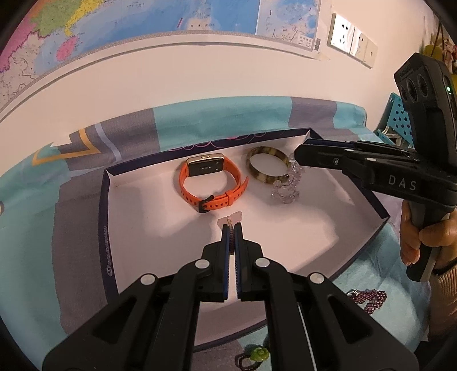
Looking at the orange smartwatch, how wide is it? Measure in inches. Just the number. 2.7
